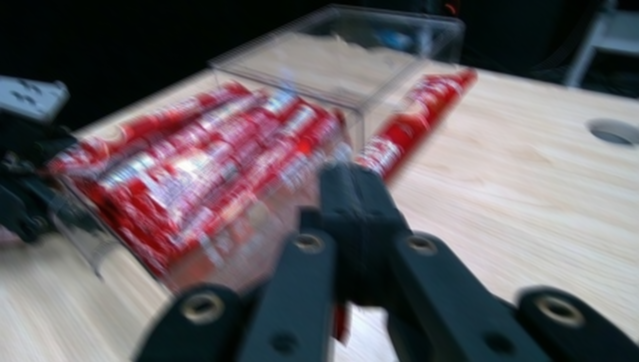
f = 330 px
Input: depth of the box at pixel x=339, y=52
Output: Approx. 41.4 cm.
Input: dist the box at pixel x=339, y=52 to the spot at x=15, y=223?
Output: Approx. 36.1 cm.
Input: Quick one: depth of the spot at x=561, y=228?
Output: Approx. 26.0 cm.
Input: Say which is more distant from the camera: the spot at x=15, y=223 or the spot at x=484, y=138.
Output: The spot at x=484, y=138.
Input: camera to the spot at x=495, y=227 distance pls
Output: Approx. 26.6 cm.
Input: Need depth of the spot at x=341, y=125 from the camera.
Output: Approx. 22.9 cm.
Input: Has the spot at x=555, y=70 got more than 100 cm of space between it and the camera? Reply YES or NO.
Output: YES.
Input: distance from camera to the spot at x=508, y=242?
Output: Approx. 25.5 cm.
